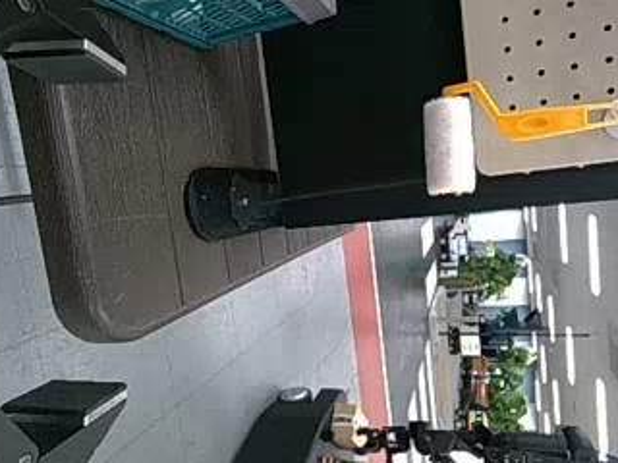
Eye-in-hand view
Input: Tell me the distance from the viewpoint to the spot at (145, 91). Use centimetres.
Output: 33.6
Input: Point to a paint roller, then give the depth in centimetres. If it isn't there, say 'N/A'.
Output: (447, 145), 31.7 cm
